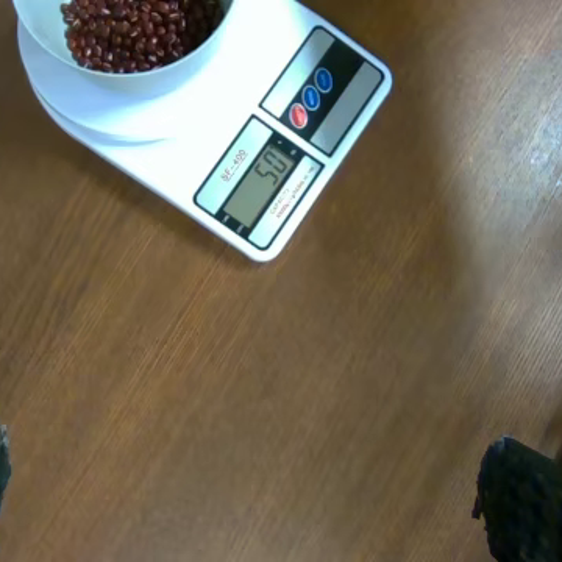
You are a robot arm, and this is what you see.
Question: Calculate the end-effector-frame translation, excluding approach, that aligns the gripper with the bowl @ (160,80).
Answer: Left 4.9cm, up 5.0cm.

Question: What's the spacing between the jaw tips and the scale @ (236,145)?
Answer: 24.9cm.

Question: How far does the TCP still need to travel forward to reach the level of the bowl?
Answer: 22.0cm.

